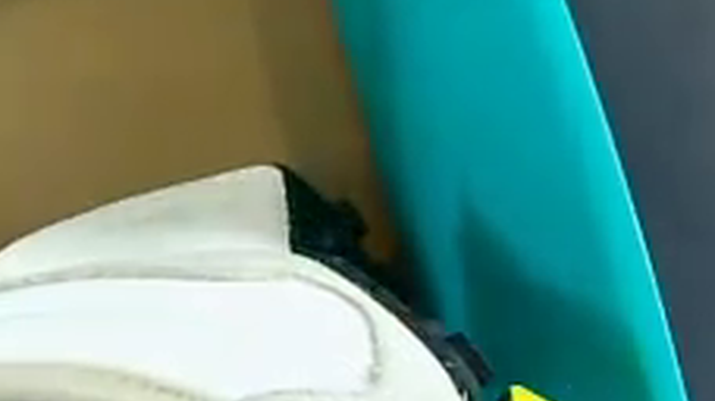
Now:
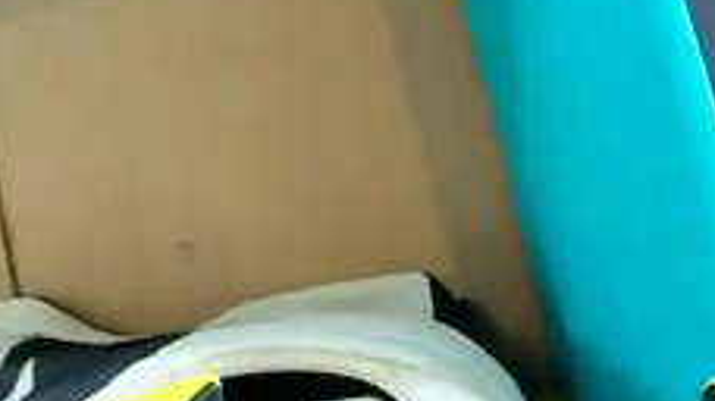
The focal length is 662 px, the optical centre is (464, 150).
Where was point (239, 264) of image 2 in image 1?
hidden
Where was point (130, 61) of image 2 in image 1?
[2, 100]
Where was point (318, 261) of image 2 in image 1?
hidden
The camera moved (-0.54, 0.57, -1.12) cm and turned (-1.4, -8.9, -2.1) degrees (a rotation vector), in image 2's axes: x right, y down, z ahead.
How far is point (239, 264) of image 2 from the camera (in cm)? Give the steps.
Same point in image 1: hidden, so can't triangulate
Depth by eye ≈ 23.7 cm
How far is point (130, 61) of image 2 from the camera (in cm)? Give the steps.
Same point in image 1: (2, 100)
Lens distortion: too large to triangulate
Depth by eye ≈ 23.6 cm
